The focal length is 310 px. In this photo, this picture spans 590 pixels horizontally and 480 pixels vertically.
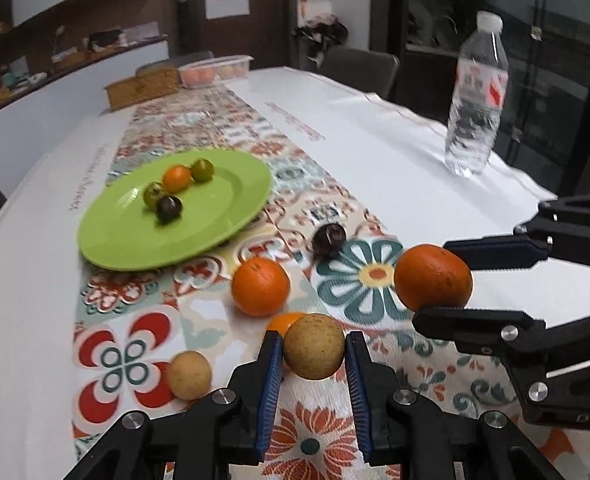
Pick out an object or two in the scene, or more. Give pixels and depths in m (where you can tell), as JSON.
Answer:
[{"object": "water bottle", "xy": [476, 94]}, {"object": "green plate", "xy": [129, 248], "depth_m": 0.256}, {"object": "patterned cloth", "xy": [312, 446], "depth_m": 0.134}, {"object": "white table", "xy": [391, 159], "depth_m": 0.389}, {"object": "tan round fruit", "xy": [315, 346], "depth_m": 0.111}]

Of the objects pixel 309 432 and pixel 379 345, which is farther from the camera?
pixel 379 345

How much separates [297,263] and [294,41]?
2.378 m

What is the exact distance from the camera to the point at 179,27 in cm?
176.5

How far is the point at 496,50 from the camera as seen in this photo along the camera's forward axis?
25.0 cm

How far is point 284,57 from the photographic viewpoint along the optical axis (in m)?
2.192

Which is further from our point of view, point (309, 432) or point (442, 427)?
point (309, 432)

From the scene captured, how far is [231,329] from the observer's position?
19.6cm

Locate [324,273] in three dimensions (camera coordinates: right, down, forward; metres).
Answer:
(0.023, 0.026, 0.232)

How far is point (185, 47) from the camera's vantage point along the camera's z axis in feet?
6.204

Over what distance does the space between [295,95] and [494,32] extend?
523 mm

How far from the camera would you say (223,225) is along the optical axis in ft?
0.858

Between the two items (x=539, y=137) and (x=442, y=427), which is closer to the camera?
(x=442, y=427)

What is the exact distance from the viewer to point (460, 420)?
0.064 meters

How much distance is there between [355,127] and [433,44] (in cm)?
268.1

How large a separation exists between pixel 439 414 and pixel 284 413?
11.0 centimetres

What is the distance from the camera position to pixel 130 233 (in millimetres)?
280

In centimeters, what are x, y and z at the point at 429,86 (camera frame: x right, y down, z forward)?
(100.3, -120.4, 196.9)
